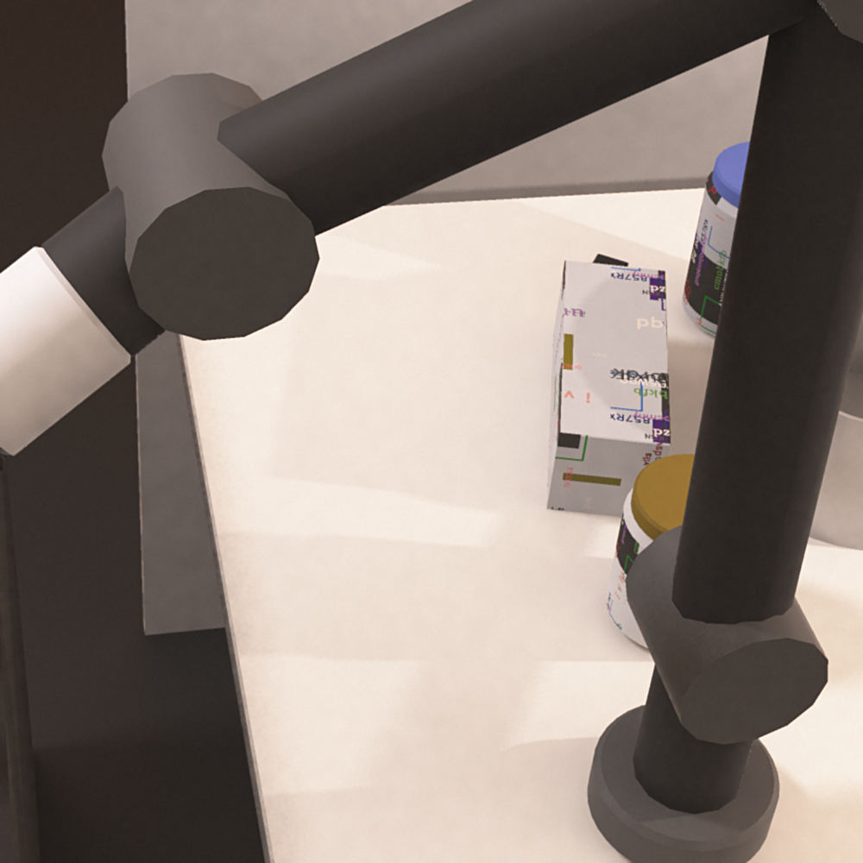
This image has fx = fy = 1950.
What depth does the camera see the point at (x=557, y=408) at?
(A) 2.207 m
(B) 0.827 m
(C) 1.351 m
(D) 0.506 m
C
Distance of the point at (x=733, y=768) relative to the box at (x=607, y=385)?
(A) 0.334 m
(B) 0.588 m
A
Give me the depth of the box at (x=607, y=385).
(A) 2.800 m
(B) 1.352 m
B
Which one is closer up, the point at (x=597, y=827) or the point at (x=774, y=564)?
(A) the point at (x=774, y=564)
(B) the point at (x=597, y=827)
A
